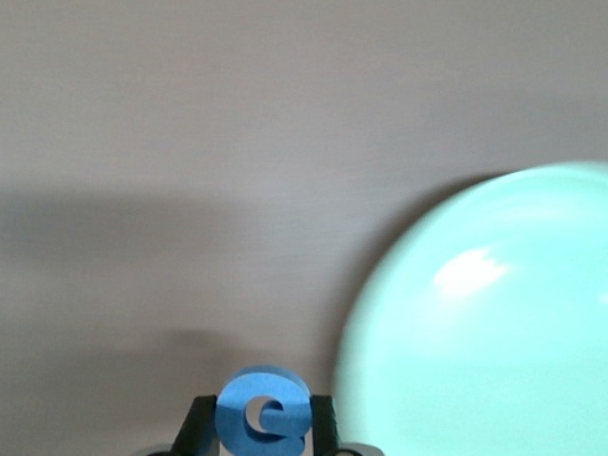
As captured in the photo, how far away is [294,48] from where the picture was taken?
21.9cm

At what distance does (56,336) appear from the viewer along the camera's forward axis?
0.662 feet

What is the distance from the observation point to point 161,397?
0.21 m

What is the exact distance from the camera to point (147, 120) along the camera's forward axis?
20.9cm

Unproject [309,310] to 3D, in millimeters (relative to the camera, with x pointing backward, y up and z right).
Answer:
(-218, -38, 2)

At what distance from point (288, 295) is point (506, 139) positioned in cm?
12.9

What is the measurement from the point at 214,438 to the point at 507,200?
158mm

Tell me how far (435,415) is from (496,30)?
186 millimetres

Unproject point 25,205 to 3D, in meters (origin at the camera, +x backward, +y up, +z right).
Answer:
(-0.201, 0.009, -0.119)

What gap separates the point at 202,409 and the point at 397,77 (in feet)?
0.55

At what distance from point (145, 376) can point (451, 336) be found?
0.14 metres

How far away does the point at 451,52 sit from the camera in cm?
23.0

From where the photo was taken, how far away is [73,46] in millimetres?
204

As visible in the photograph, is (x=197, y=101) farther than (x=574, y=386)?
No

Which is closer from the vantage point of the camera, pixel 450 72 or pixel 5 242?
pixel 5 242

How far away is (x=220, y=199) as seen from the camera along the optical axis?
21.3cm

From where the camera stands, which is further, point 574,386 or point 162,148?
point 574,386

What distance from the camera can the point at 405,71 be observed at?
0.23 meters

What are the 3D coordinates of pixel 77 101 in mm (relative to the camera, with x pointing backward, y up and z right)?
(-204, 54, -97)

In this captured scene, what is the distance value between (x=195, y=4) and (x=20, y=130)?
9.3 centimetres

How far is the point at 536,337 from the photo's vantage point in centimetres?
22.9
